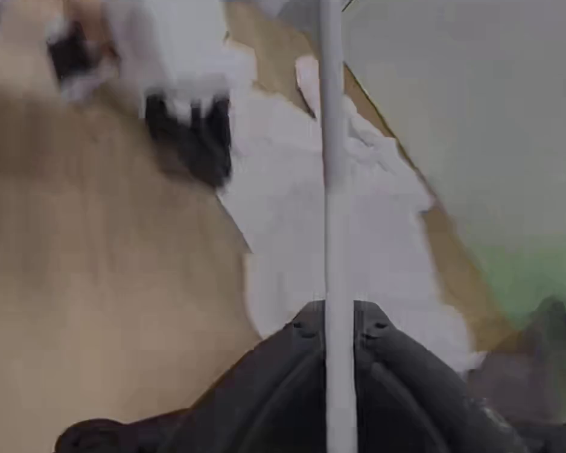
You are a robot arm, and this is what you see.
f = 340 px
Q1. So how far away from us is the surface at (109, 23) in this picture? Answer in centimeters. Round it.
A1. 21 cm

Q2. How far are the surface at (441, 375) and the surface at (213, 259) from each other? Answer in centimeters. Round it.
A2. 28 cm

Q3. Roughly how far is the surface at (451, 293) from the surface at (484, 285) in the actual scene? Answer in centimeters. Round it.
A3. 13 cm

